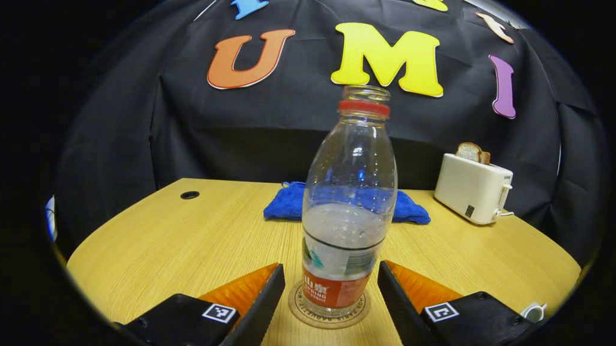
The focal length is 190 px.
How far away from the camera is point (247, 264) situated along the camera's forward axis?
0.676 ft

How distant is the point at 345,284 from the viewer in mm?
107

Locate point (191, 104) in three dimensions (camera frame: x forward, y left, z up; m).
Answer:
(0.504, 0.390, 0.261)

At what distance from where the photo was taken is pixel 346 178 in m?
0.097

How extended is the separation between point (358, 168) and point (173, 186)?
58.0 cm

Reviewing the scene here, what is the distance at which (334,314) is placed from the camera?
122 millimetres

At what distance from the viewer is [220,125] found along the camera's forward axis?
505 mm

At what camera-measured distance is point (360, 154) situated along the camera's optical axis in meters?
0.096

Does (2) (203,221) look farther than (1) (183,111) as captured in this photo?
No

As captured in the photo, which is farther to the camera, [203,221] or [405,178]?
[405,178]

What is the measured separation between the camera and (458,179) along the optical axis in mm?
332

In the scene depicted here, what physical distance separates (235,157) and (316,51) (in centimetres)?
41.4

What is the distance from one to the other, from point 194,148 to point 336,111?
0.459m

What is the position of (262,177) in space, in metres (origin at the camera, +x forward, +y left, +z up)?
(0.539, 0.133, -0.012)

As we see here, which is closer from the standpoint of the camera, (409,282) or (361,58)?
(409,282)

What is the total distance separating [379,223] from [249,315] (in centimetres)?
9.3

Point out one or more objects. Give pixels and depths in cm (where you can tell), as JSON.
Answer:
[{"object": "water bottle", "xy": [347, 209]}, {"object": "round coaster", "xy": [328, 317], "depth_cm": 12.3}]

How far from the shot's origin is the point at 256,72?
1.540 ft
